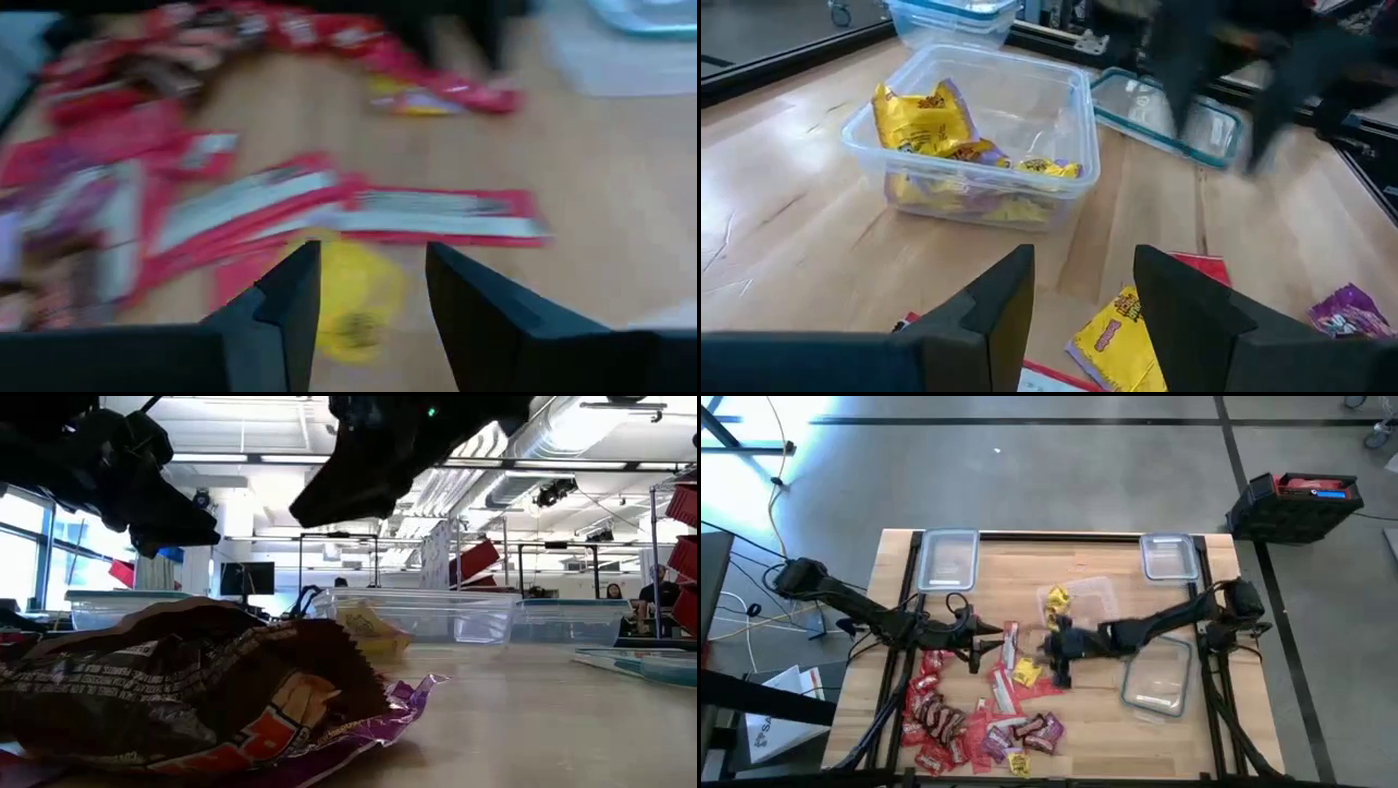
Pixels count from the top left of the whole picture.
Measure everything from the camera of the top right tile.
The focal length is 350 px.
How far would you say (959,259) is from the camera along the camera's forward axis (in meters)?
0.261

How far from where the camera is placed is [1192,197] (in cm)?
37.9

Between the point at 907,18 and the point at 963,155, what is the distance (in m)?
0.375

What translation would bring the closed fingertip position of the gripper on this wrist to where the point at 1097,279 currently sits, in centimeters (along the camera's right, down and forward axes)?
(2.5, 4.2, 16.1)

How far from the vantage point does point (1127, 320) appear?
245mm

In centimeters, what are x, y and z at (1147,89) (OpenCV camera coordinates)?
(15.6, -18.2, 58.2)

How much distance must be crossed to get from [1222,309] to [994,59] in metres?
0.405

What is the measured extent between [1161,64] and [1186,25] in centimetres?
2.4

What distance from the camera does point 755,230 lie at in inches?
9.75

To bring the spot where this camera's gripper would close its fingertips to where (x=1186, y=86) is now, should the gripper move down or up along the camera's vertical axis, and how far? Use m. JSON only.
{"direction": "up", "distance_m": 0.078}

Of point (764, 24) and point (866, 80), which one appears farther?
point (764, 24)

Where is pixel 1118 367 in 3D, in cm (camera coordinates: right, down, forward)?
(4.1, 10.4, 21.8)

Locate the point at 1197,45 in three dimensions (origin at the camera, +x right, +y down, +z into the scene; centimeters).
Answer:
(7.6, -8.1, 18.3)

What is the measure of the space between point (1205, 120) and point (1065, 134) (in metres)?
0.238

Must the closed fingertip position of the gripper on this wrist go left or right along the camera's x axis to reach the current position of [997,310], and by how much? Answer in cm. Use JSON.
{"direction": "left", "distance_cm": 2.0}

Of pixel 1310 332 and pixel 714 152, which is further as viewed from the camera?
pixel 714 152

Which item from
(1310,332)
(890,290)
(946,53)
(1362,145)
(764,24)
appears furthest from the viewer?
(764,24)

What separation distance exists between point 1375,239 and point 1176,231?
23.9 cm

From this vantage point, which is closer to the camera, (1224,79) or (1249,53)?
(1249,53)

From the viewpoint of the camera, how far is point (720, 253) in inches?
9.04

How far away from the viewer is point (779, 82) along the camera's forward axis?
407 mm

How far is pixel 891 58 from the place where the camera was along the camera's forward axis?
0.522 m

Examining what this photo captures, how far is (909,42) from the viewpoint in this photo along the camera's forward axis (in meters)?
0.557

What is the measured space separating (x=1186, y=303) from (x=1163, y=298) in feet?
0.039

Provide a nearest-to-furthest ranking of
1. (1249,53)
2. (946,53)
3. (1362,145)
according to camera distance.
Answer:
1. (1249,53)
2. (946,53)
3. (1362,145)

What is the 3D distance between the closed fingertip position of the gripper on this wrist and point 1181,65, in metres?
0.133

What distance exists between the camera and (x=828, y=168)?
1.019ft
